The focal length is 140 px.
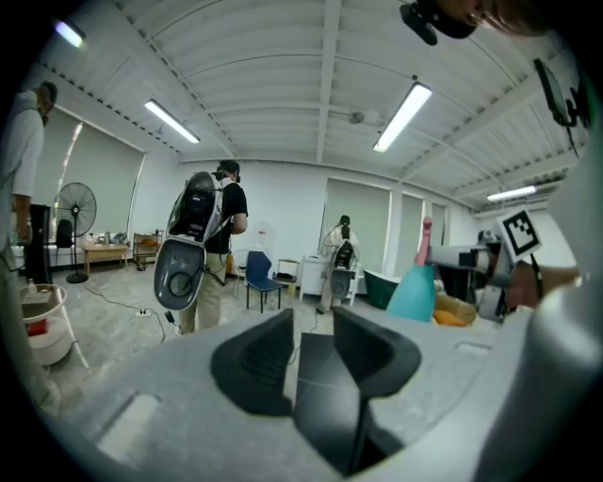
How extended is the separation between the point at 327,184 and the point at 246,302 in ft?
8.651

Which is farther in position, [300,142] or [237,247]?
[237,247]

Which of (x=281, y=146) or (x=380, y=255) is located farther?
(x=380, y=255)

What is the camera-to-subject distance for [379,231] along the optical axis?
9.379ft

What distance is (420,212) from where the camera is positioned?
284.1 centimetres

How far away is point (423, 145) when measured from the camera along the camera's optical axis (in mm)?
1628

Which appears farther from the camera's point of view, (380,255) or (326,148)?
(380,255)

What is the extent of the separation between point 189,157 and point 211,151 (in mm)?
670

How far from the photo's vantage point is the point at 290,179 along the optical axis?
9.158 ft

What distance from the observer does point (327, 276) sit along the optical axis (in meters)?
2.016

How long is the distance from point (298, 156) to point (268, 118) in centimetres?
97.8

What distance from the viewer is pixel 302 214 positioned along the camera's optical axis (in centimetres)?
280.2

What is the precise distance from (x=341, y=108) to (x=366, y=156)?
1.264 metres

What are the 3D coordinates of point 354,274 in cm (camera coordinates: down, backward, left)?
(60.4, -232.3, -80.9)

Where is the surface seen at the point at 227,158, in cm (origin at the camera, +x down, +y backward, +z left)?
(-175.3, -260.9, 173.0)

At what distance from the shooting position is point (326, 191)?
9.279ft

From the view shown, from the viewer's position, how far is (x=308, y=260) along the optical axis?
2281 mm

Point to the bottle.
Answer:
(414, 293)
